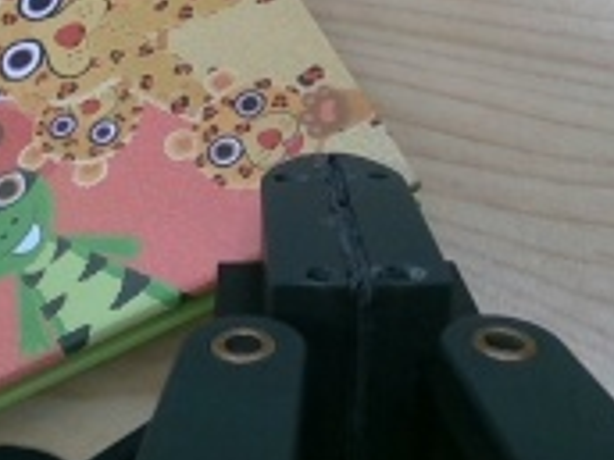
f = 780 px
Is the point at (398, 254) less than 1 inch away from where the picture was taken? No.
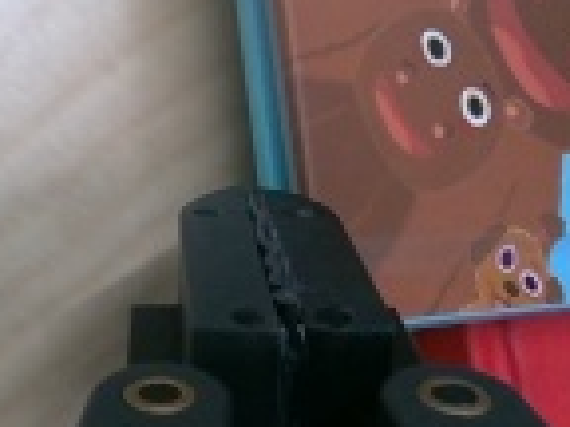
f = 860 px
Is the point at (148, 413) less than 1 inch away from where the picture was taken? No.
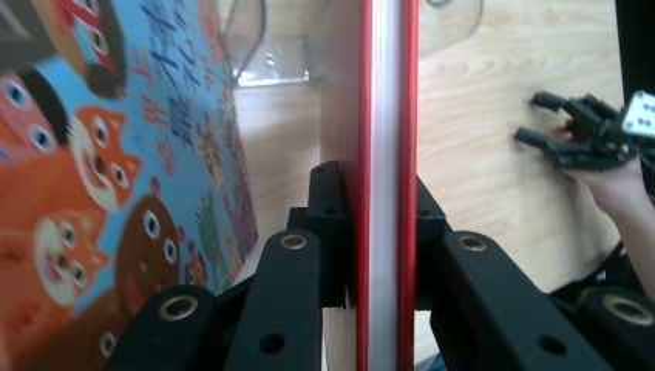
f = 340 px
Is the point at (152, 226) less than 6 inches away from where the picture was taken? Yes.
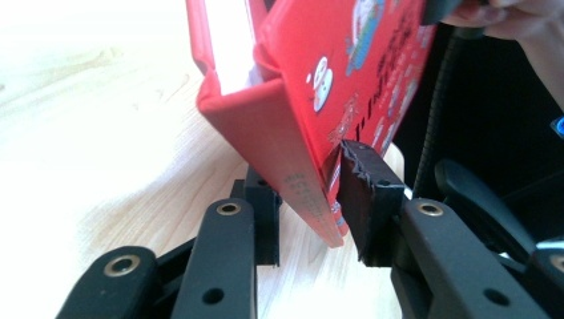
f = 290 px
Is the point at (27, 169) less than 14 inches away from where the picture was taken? Yes.
